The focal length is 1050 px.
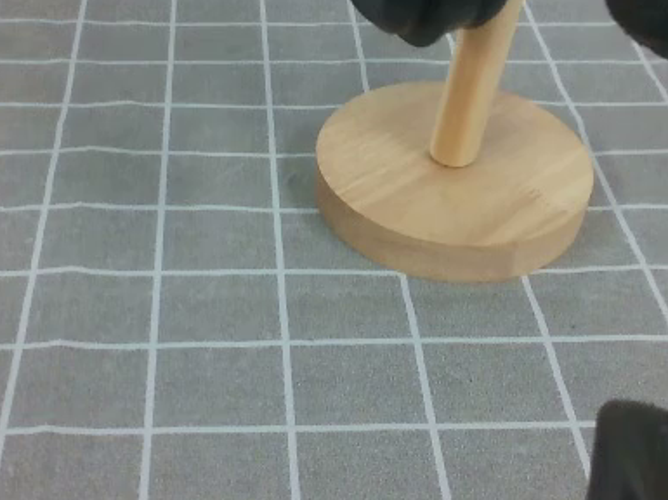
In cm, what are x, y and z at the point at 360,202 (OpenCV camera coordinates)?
(1.1, -1.9, 42.9)

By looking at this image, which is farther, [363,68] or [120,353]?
[363,68]

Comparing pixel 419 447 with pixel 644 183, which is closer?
pixel 419 447

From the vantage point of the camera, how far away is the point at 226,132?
49.2 cm

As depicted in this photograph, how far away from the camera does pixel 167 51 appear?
548 mm

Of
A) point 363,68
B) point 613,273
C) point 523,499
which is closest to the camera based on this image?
point 523,499

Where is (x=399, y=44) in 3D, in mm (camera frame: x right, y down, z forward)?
(35, -110, 564)

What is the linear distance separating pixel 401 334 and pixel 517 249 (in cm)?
6.1

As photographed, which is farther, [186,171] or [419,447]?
[186,171]

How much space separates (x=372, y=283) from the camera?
0.41 meters

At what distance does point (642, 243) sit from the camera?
44.2cm

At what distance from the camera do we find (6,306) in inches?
15.45

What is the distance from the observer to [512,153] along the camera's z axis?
1.511ft

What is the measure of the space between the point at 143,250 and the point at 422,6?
150 millimetres

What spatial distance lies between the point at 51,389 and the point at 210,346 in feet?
0.19

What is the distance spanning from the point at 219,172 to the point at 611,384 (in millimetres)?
191

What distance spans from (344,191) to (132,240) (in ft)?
0.29

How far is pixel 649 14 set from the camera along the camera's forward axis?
1.226 feet

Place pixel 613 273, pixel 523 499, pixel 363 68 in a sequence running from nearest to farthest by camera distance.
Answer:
pixel 523 499, pixel 613 273, pixel 363 68

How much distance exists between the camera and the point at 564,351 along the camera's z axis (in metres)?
0.39

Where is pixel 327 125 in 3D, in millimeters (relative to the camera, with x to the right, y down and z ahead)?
(-3, -56, 472)

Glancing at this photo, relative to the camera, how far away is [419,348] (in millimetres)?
387
